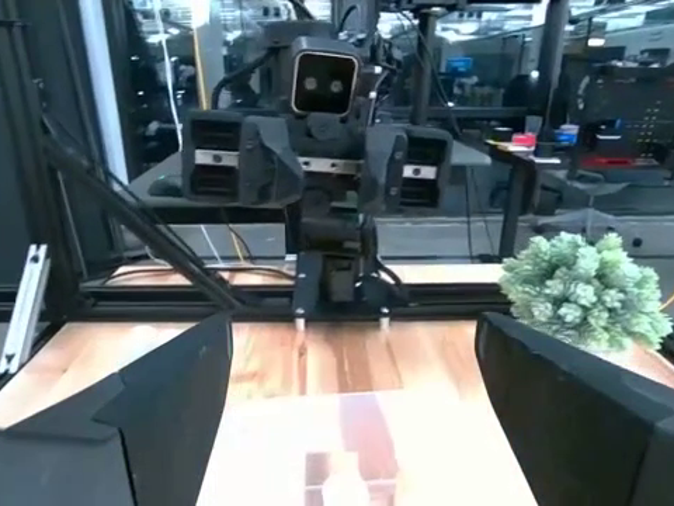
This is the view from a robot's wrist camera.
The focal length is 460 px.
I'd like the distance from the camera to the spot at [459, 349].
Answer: Looking through the camera, the spot at [459, 349] is about 526mm away.
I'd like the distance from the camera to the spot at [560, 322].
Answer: Looking through the camera, the spot at [560, 322] is about 428mm away.
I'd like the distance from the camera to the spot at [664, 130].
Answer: Looking through the camera, the spot at [664, 130] is about 2056mm away.
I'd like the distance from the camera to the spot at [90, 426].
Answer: Looking through the camera, the spot at [90, 426] is about 56mm away.
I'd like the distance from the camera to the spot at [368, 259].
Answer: Looking through the camera, the spot at [368, 259] is about 595mm away.
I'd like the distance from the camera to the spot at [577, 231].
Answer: Looking through the camera, the spot at [577, 231] is about 3454mm away.
